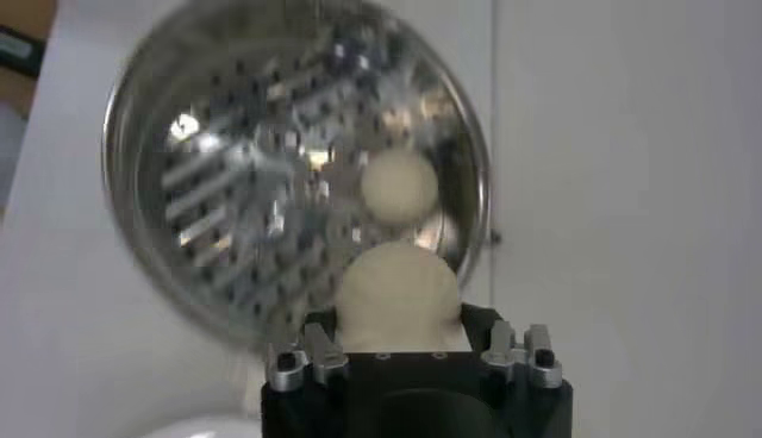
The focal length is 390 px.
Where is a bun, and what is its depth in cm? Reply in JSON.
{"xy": [400, 186], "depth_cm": 36.0}
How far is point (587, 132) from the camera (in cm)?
50.1
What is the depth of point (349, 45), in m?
0.376
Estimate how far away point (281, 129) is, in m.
0.363
